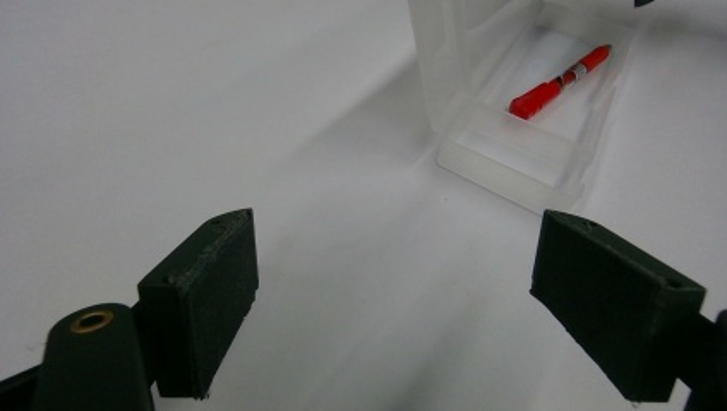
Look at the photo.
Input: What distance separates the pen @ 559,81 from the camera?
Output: About 25.1 centimetres.
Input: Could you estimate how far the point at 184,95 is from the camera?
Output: I'd estimate 22.8 centimetres.
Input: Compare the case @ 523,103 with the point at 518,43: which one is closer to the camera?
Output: The case @ 523,103, by the look of it.
